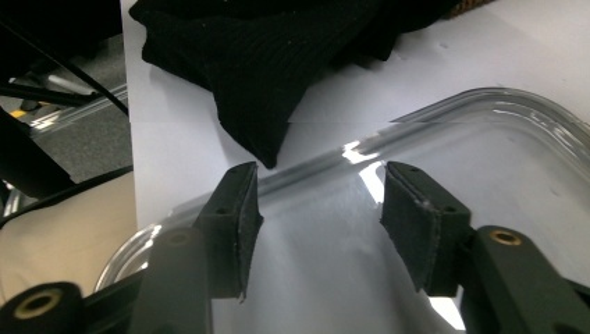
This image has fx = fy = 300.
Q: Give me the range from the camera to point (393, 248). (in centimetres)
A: roughly 10.9 centimetres
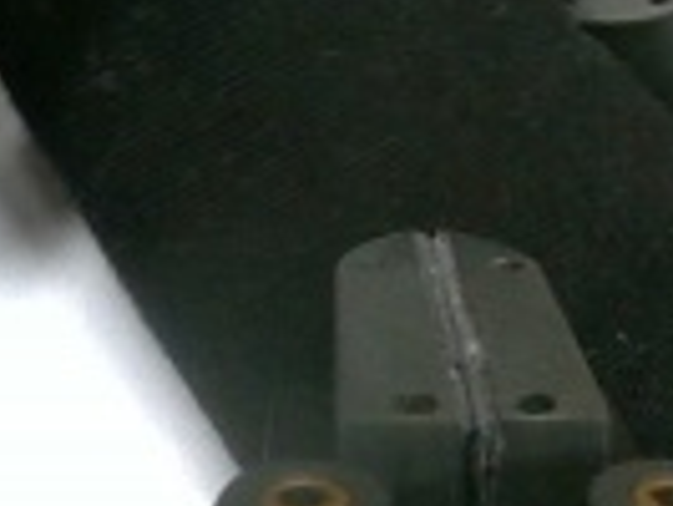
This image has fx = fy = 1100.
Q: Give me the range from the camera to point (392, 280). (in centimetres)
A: roughly 8.8 centimetres
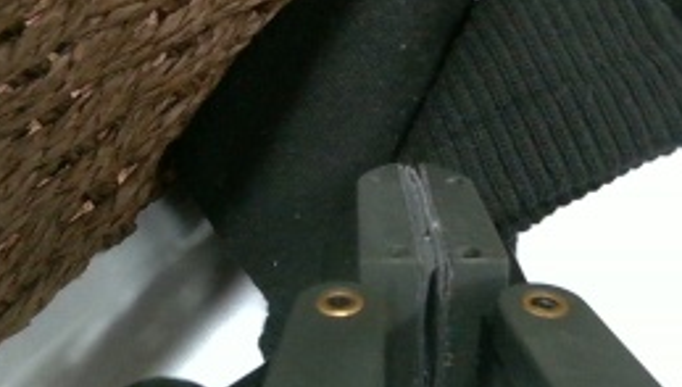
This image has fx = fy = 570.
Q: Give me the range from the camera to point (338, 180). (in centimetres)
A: roughly 10.0 centimetres
